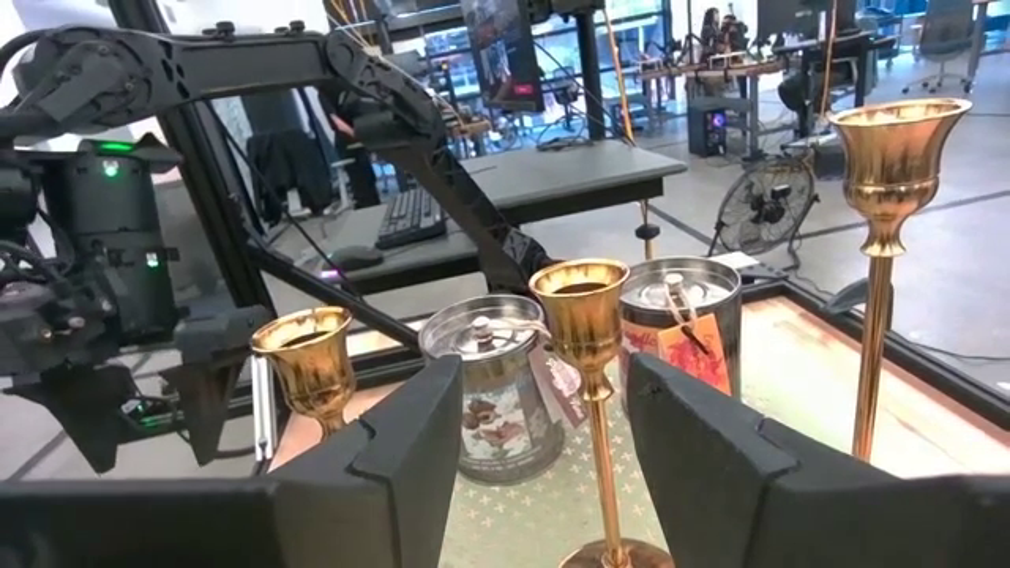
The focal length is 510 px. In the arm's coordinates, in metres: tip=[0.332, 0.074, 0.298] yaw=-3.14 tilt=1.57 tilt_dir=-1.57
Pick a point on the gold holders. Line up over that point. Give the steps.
Gold holders: pixel (579, 300)
Where the gripper would land: below the picture
Gap right in the picture ≈ 0.013 m
Gap up in the picture ≈ 0.054 m
Picture right, in the arm's axes = (cos(yaw), sin(yaw)) = (cos(-3.14), sin(-3.14)) = (-1.000, -0.002)
Picture up, in the arm's axes = (-sin(yaw), cos(yaw)) = (0.002, -1.000)
Move = gap right · picture right + gap up · picture up = 0.013 · (-1.000, -0.002) + 0.054 · (0.002, -1.000) = (-0.013, -0.054) m
Goal = tip + move = (0.332, 0.074) + (-0.013, -0.054) = (0.319, 0.020) m
Length of the move = √((-0.013)² + (-0.054)²) = 0.056 m
Lined up before the move (within 0.02 m)? 0.056 ≥ 0.02, so no
